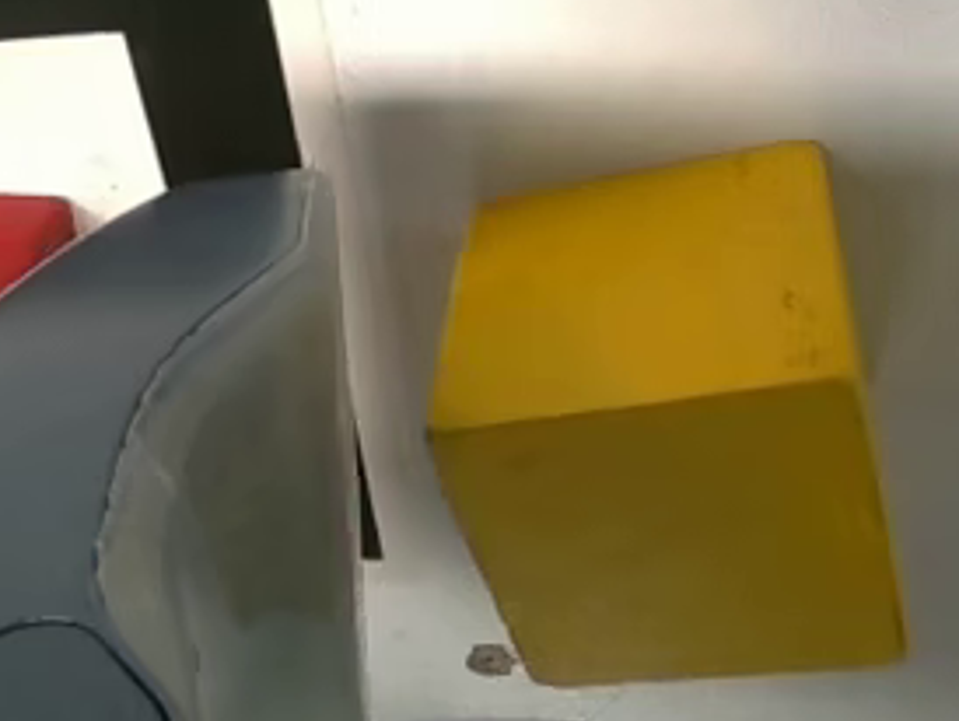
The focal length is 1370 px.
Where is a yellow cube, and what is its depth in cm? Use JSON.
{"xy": [652, 446], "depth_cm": 12.8}
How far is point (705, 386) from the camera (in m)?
0.124
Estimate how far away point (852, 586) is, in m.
0.134
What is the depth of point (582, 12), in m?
0.145
